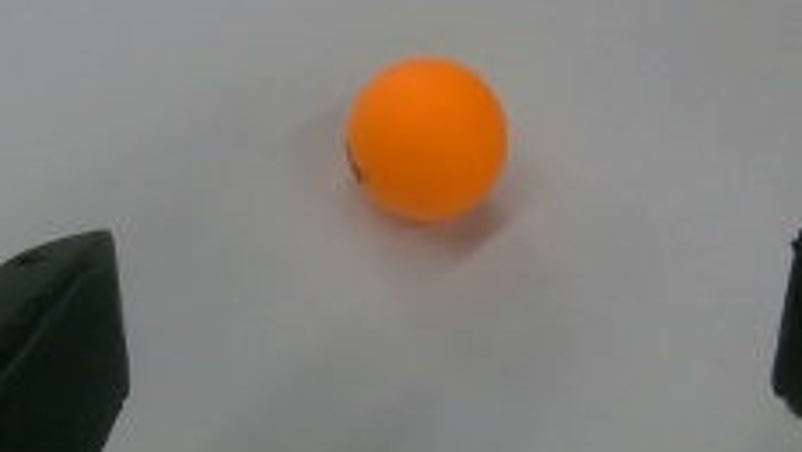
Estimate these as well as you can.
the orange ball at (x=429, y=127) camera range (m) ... 0.17
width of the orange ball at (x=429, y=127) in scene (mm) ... 38
